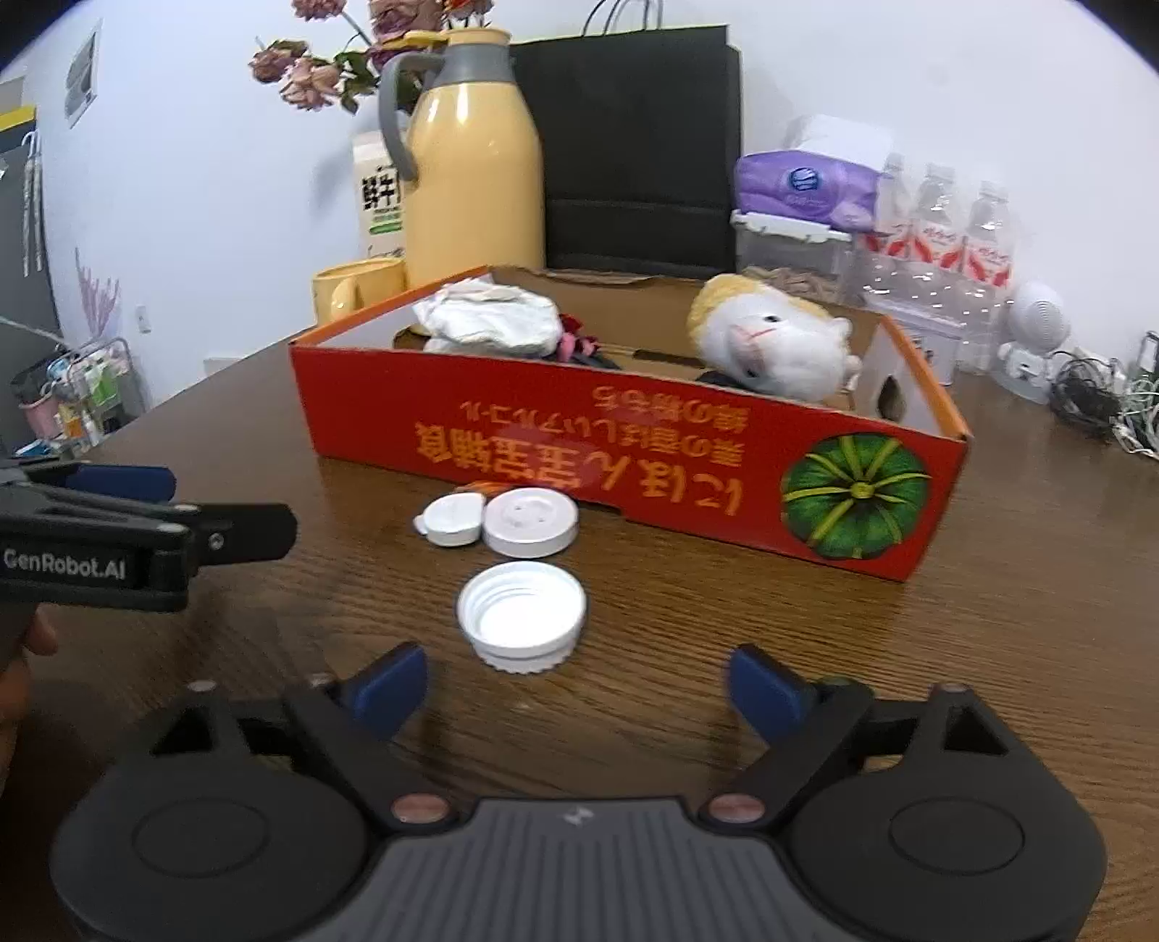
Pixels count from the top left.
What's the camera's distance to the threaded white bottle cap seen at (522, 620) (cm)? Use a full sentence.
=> The z-distance from the camera to the threaded white bottle cap seen at (522, 620) is 17.0 cm.
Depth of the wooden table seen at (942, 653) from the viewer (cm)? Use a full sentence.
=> The estimated depth of the wooden table seen at (942, 653) from the camera is 16.9 cm.
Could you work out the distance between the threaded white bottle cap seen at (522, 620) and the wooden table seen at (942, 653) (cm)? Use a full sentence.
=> The direct distance between the threaded white bottle cap seen at (522, 620) and the wooden table seen at (942, 653) works out to 15.9 cm.
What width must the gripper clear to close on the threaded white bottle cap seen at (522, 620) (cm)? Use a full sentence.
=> For the threaded white bottle cap seen at (522, 620), the width is 4.2 cm.
